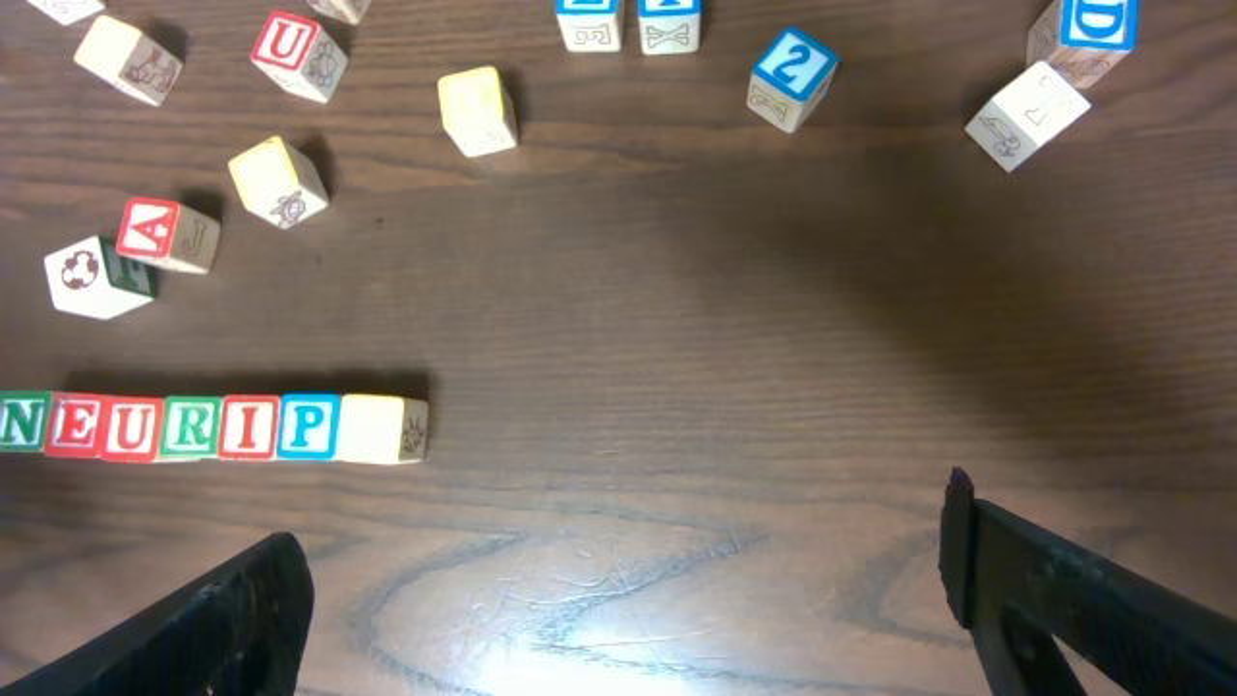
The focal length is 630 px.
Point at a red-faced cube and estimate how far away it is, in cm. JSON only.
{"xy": [169, 234], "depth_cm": 31.1}
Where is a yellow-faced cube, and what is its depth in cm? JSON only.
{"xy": [478, 115], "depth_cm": 30.3}
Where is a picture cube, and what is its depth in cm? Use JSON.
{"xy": [797, 66], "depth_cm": 29.0}
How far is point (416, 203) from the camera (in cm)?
33.3
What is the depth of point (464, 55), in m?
0.344
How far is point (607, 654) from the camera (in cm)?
28.7
